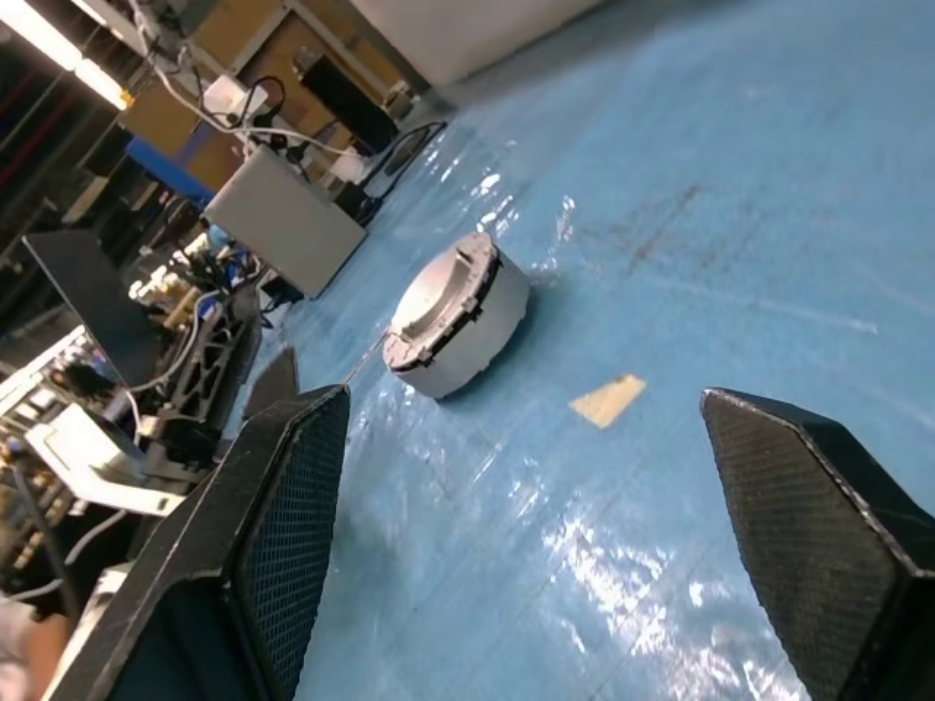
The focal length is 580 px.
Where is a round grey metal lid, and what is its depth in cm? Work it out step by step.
Location: (440, 295)
Opposite edges: (384, 359), (491, 241)
Size in the image = sqrt((491 - 384)**2 + (359 - 241)**2) = 159 px
True size ~ 8.9 cm
Distance = focal length * true size / size in the image = 580 * 8.9 / 159 = 32.5 cm
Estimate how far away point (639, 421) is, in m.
0.21
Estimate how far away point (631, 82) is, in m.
0.42
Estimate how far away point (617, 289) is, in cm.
27.4
